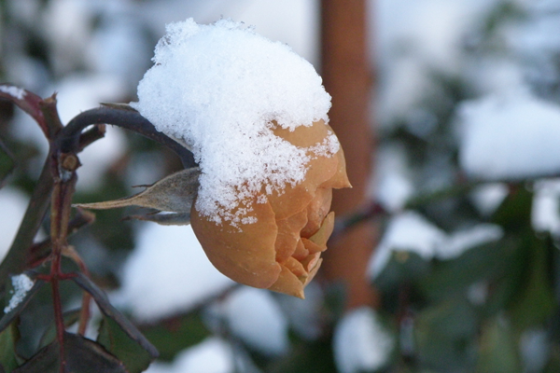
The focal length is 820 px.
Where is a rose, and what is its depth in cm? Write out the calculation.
Location: (280, 223)
Endpoints: (237, 281), (336, 141)
Apparent size = √((336 - 237)² + (281 - 141)²) = 171 px
True size ≈ 4.8 cm
Distance = focal length × true size / apparent size = 820 × 4.8 / 171 = 23.0 cm
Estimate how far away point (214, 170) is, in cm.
22.6
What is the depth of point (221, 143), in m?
0.229
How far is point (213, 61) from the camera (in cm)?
23.4
